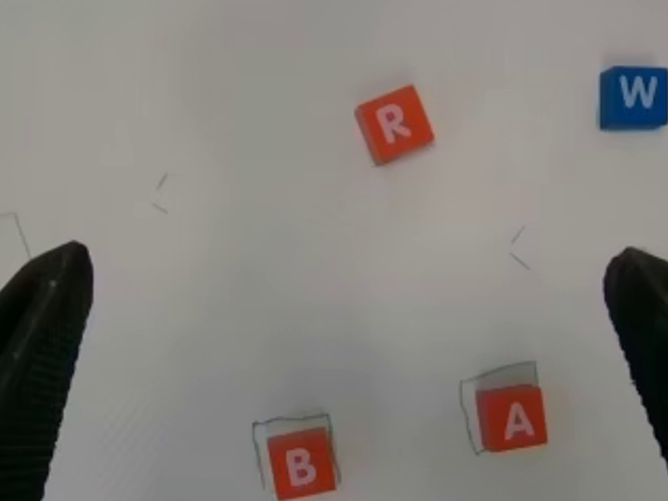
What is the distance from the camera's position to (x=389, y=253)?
1.165 feet

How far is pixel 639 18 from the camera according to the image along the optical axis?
1.249 ft

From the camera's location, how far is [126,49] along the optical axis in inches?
13.43

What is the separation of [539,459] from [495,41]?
0.721 feet

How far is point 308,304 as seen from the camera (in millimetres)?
348

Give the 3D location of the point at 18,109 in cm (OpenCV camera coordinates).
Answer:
(-15.6, -7.0, 33.2)

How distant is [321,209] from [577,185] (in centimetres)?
13.7

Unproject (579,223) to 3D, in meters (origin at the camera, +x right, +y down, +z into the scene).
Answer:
(0.129, -0.013, 0.371)

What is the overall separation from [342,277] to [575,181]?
0.13m

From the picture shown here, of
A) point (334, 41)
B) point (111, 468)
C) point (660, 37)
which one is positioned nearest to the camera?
point (111, 468)

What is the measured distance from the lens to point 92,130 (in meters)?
0.34

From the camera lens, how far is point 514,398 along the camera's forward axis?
34.6 centimetres

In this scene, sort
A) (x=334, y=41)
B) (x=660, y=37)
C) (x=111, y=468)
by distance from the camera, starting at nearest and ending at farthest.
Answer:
(x=111, y=468), (x=334, y=41), (x=660, y=37)

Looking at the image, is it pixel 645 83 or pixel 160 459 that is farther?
pixel 645 83

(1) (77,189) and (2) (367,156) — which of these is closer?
(1) (77,189)

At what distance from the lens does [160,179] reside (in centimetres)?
34.0

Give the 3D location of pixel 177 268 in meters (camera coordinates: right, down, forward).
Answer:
(-0.079, 0.009, 0.340)

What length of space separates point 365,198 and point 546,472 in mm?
173

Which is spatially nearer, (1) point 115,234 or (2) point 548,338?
(1) point 115,234

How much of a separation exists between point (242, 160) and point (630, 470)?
10.33 inches

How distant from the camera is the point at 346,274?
0.35m

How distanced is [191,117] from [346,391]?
0.522ft

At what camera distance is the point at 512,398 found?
34.6 cm
